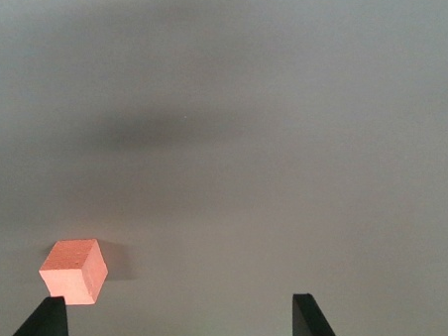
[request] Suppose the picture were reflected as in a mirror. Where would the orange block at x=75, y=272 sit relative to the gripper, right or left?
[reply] right
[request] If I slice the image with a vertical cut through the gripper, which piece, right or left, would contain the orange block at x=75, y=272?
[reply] left
